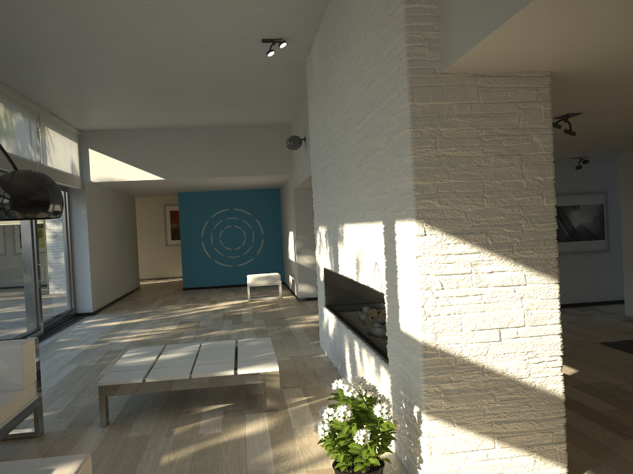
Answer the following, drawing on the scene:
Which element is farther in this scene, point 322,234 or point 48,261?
point 48,261

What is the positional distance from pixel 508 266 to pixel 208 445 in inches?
81.7

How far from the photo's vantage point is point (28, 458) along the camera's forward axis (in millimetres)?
3589

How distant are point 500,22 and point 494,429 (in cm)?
180

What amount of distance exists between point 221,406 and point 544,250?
2.66 m

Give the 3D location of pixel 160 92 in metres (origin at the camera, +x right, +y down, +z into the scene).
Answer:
(-1.95, -1.80, 7.57)

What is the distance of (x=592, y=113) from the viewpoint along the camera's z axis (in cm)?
410

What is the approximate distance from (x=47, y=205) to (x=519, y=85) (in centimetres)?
212

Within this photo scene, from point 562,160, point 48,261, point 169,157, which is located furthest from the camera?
point 169,157

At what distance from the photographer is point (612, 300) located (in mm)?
8247

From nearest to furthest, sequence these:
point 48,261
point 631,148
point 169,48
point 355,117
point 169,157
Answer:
1. point 355,117
2. point 169,48
3. point 631,148
4. point 48,261
5. point 169,157

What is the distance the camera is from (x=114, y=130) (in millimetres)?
10026

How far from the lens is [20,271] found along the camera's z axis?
24.5 feet

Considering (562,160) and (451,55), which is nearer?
(451,55)

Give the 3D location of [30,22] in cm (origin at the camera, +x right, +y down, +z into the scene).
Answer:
(-231, -174, 491)

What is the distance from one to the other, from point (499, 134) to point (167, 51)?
13.3ft

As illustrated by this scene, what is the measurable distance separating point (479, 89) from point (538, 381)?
140 centimetres

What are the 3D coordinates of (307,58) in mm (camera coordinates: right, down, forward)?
(-95, -1863, 6280)

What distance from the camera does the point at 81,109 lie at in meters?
8.30

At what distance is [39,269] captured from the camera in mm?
8021

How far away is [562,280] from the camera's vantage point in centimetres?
816

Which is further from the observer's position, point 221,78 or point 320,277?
point 221,78

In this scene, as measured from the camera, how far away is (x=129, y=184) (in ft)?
35.5
